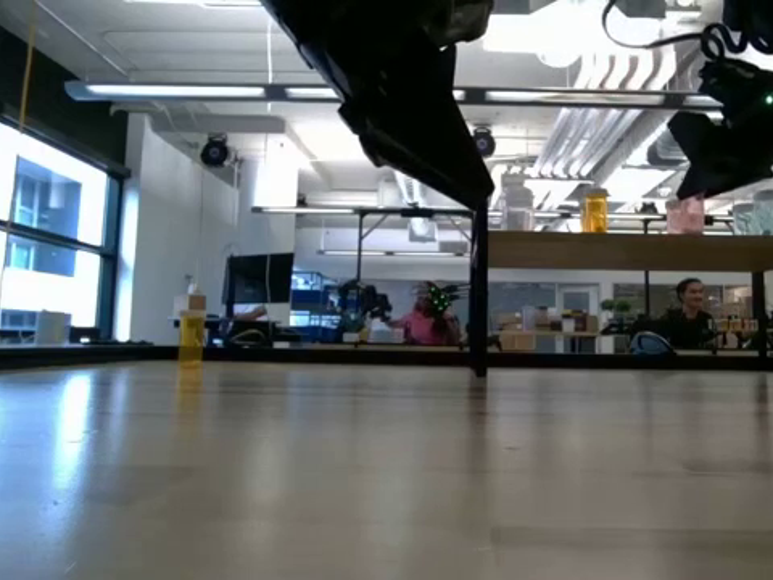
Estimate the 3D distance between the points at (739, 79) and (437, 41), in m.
0.345
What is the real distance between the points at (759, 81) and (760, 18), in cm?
5.4
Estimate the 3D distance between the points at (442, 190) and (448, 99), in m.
0.071
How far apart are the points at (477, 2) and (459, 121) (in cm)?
7.2
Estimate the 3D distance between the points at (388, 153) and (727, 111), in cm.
37.0
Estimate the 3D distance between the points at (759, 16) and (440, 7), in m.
0.389
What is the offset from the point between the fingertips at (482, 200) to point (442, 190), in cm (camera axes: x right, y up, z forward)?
-2.6, 0.9, 1.6
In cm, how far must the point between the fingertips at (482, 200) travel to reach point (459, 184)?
3.2
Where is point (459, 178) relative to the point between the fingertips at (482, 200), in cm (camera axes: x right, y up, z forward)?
-1.5, 0.8, -2.9
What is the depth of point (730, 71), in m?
0.514
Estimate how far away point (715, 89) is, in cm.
52.1
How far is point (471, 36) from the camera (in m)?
0.345
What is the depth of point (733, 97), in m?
0.514
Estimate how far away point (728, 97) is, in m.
0.521
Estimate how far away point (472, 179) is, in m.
0.303
